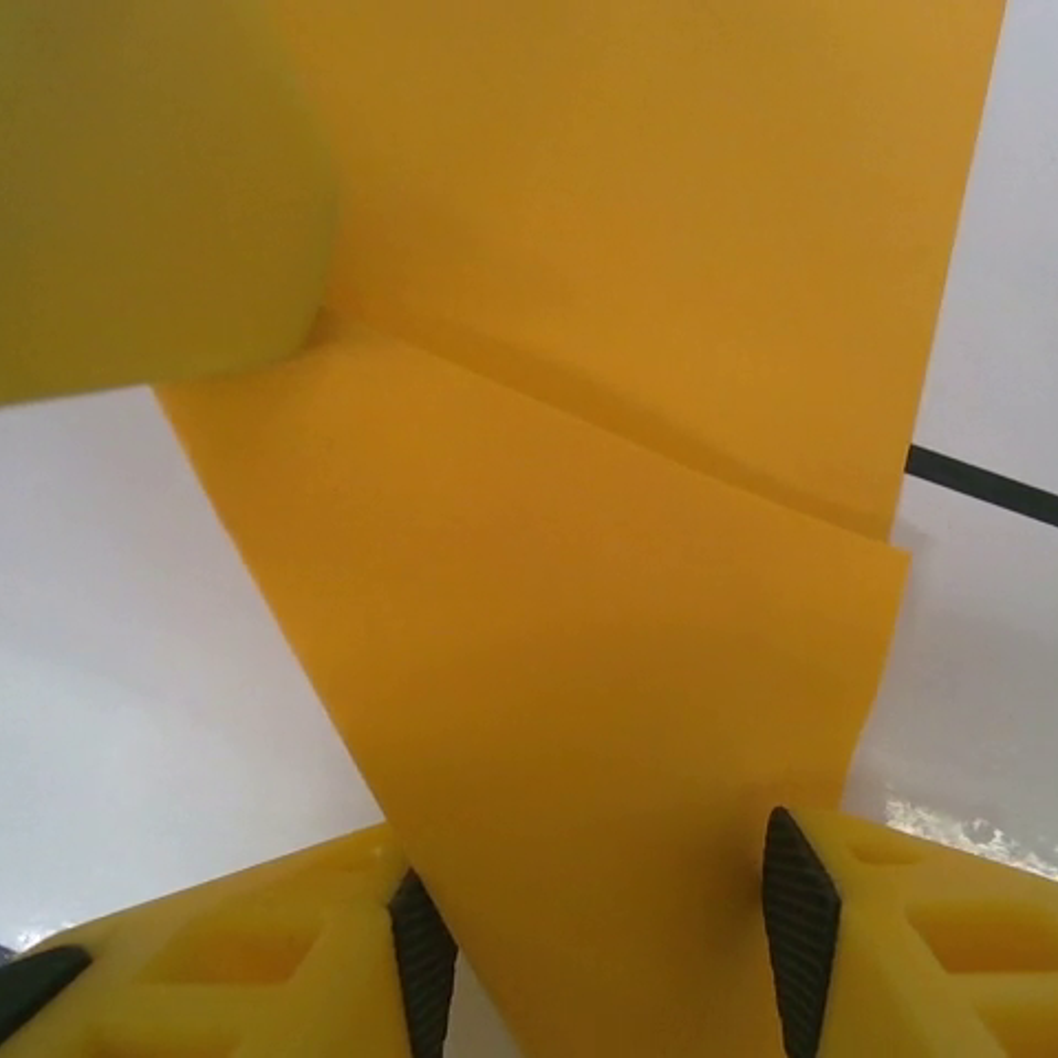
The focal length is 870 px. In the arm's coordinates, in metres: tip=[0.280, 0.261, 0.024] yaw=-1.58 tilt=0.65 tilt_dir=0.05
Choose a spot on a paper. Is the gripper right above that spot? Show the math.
Paper: pixel (671, 214)
Where the gripper would land: (616, 848)
Error right in the image ≈ 0.008 m
Error up in the image ≈ 0.080 m
Image right, in the arm's axes = (cos(yaw), sin(yaw)) = (cos(-1.58), sin(-1.58)) = (-0.009, -1.000)
Image up, in the arm's axes = (-sin(yaw), cos(yaw)) = (1.000, -0.009)
Move = error right × image right + error up × image up = 0.008 × (-0.009, -1.000) + 0.080 × (1.000, -0.009) = (0.080, -0.009) m
Goal = tip + move = (0.280, 0.261) + (0.080, -0.009) = (0.360, 0.252) m
Distance to move = √(0.080² + (-0.009)²) = 0.081 m
Lined up (within 0.02 m)? 0.081 ≥ 0.02, so no
